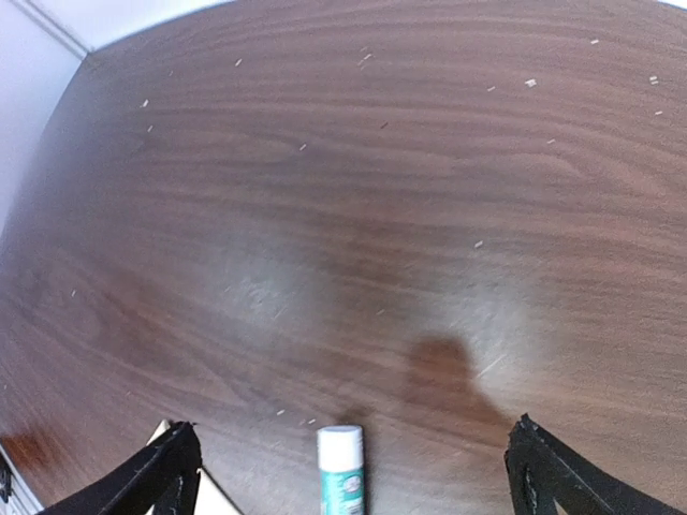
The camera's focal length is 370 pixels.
Q: teleop check: sideways distance from claw to the teal-and-white plastic glue stick?
A: Left: 0.7 cm
Q: how far till the fingertips are even with the teal-and-white plastic glue stick
A: 6.2 cm
